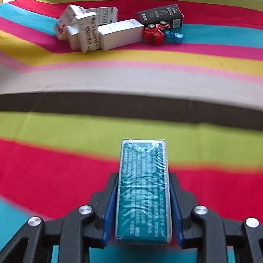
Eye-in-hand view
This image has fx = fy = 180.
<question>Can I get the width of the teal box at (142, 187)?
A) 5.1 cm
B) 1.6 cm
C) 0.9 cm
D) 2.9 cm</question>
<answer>D</answer>
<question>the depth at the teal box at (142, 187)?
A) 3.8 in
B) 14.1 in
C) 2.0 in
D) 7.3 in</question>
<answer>A</answer>
